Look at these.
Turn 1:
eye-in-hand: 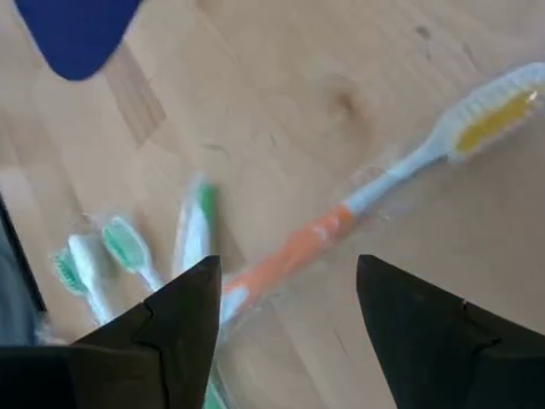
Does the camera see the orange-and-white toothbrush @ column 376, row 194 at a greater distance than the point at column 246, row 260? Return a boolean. False
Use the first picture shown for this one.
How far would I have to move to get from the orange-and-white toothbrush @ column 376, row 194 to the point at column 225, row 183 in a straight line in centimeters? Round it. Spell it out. Seven centimetres
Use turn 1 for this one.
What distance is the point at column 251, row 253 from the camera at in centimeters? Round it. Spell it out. Sixteen centimetres
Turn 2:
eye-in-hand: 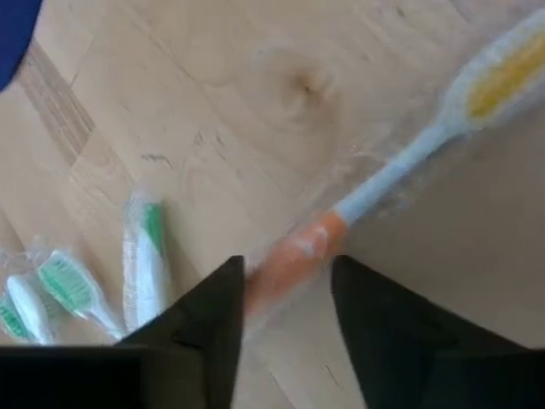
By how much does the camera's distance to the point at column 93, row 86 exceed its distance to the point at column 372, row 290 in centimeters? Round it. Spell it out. Six centimetres
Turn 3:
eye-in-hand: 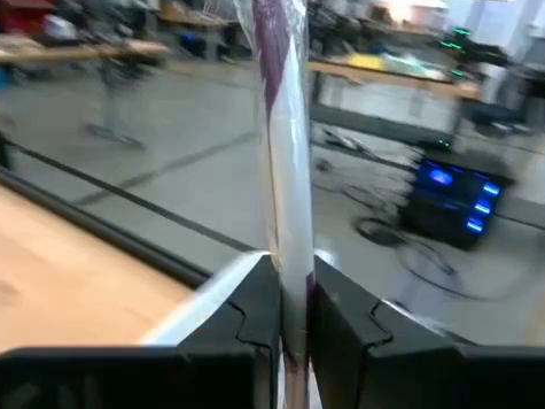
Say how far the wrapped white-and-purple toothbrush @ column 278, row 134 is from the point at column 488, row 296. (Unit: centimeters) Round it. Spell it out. Two hundred four centimetres
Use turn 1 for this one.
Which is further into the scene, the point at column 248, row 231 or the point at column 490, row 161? The point at column 248, row 231
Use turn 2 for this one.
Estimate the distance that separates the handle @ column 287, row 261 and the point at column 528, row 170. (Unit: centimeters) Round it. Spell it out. Six centimetres
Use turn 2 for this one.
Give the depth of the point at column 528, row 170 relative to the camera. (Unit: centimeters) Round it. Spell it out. Eight centimetres
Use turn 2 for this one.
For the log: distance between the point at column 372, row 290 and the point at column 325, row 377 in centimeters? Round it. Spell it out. Five centimetres
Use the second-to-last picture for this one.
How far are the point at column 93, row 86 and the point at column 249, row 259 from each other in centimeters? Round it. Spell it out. Nine centimetres
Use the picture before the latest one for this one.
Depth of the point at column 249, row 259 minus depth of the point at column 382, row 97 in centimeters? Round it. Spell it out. Three centimetres
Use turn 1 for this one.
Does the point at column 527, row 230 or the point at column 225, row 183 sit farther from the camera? The point at column 225, row 183
